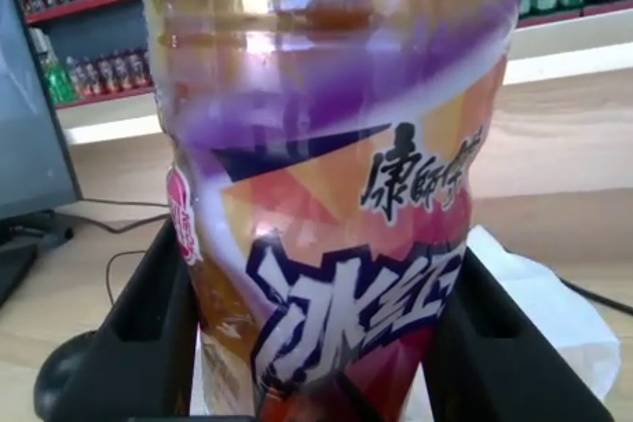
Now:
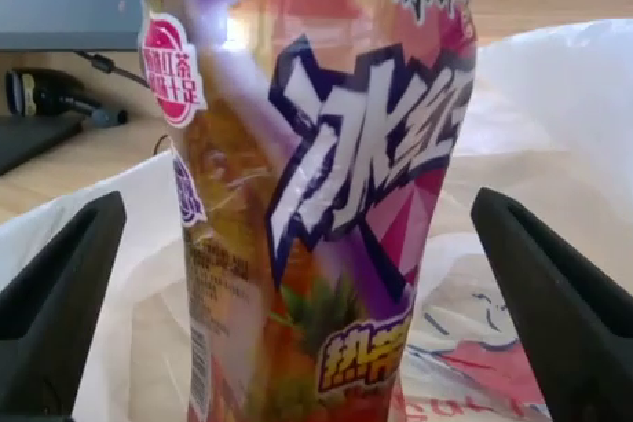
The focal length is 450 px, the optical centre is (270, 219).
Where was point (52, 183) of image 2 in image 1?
[32, 323]
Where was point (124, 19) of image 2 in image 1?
[56, 182]
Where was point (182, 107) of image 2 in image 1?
moved
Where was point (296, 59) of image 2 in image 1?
moved
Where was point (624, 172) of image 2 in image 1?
hidden
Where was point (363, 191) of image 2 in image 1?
moved
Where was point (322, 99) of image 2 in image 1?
moved
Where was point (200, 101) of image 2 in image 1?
moved
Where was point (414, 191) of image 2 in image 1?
moved
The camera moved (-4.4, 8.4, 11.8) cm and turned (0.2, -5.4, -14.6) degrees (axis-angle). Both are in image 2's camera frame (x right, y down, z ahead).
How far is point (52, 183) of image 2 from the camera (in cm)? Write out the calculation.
Same point in image 1: (32, 323)
Lens distortion: small
Corrected for the turn = (32, 323) rotated by (-0.2, 5.4, 14.6) degrees = (66, 265)
Disparity in y = 265 − 183 = 82 px
Pixels from centre = 265 − 219 = 46 px
Depth = (focal length × move down − pixels from centre × move ahead) / disparity = (450 × 8.4 − 46 × 11.8) / 82 = (3780 − 542.8) / 82 = 3237.2 / 82 = 39.5 cm
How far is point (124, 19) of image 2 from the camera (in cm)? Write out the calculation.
Same point in image 1: (56, 182)
Lens distortion: small
Corrected for the turn = (56, 182) rotated by (-0.2, 5.4, 14.6) degrees = (121, 139)
Disparity in y = 139 − 19 = 120 px
Pixels from centre = 139 − 219 = -80 px
Depth = (focal length × move down − pixels from centre × move ahead) / disparity = (450 × 8.4 − (-80) × 11.8) / 120 = (3780 − (-944)) / 120 = 4724 / 120 = 39.4 cm
